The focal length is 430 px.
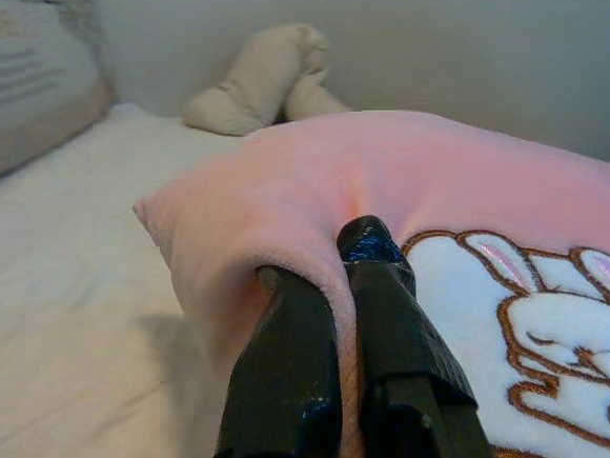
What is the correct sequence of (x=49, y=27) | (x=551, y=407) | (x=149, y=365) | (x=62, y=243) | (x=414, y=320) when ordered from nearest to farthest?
(x=414, y=320) → (x=551, y=407) → (x=149, y=365) → (x=62, y=243) → (x=49, y=27)

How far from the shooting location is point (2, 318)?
406 millimetres

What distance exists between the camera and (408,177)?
0.146 meters

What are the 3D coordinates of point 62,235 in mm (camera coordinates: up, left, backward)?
(-8, 321, -558)

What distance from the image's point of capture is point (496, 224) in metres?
0.140

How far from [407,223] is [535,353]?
1.95 inches

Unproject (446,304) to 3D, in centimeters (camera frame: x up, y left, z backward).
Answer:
(-2.0, -3.7, -11.1)

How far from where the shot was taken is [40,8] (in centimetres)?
86.5

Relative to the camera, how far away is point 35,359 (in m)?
0.371

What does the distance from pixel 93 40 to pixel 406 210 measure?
1232mm

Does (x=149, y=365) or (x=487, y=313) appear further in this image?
(x=149, y=365)

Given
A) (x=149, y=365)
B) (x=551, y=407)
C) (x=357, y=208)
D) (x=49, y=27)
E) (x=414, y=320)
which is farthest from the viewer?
(x=49, y=27)

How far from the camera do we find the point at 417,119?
0.187m

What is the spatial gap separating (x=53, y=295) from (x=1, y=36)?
534 millimetres

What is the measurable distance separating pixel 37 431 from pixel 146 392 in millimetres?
82

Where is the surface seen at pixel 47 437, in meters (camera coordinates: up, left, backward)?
(-0.154, 0.191, -0.311)

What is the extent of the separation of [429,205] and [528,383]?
0.205 ft

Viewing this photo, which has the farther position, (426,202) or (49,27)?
(49,27)

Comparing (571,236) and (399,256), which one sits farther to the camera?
(571,236)

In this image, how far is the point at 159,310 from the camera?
462mm

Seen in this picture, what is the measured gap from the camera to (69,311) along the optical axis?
43.4cm

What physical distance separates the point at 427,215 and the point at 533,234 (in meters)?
0.036

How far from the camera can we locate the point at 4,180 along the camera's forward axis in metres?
0.670
